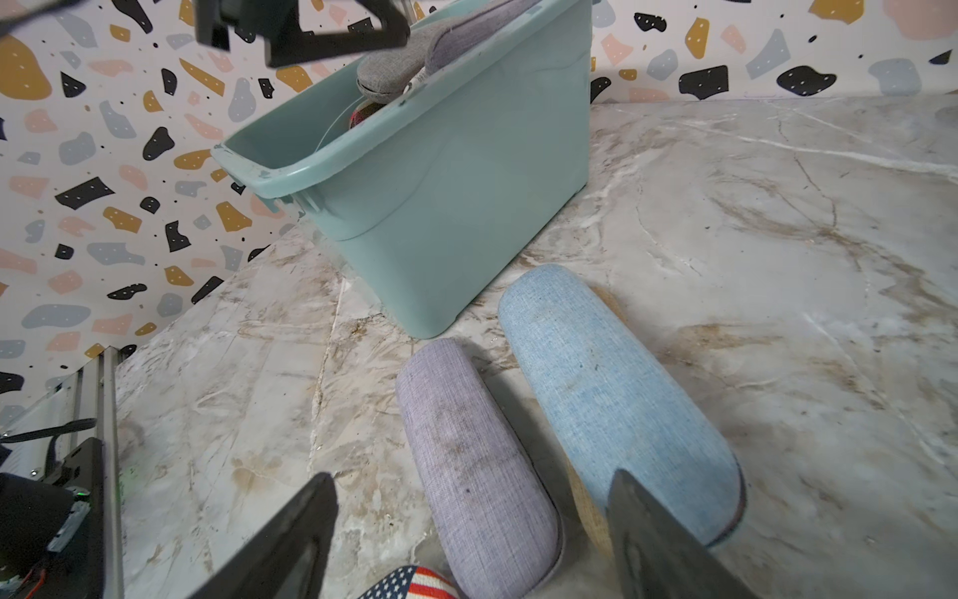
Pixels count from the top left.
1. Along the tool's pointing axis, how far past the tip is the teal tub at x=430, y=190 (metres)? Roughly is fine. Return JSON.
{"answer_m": 0.17}
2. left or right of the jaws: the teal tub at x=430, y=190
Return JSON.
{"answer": "left"}
